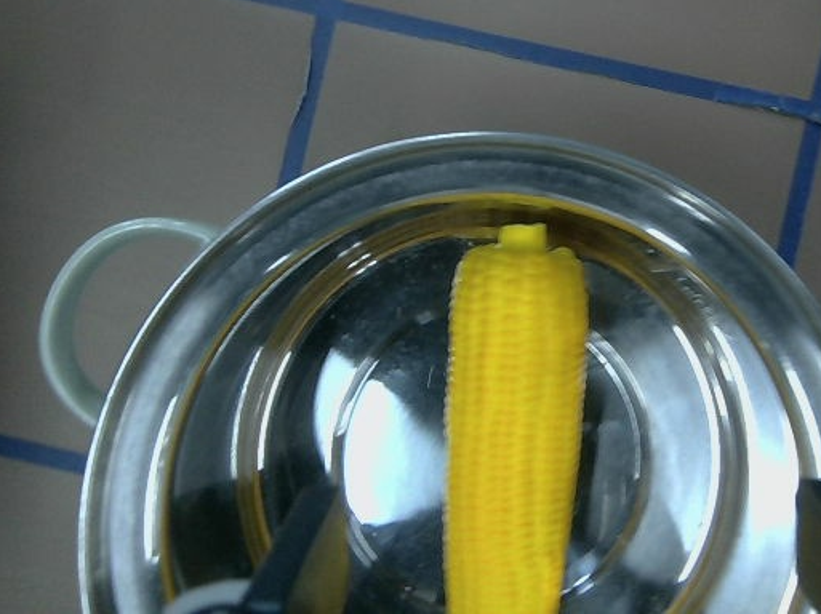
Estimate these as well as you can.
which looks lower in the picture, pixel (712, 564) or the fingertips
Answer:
Pixel (712, 564) is lower in the picture.
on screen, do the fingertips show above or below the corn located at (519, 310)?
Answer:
The fingertips appear below the corn located at (519, 310) in the image.
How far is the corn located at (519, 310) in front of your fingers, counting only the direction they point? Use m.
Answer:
Looking down the gripper's axis, the fingertips are behind the corn located at (519, 310) by 0.098 m.
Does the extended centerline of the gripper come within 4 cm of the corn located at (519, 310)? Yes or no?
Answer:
yes
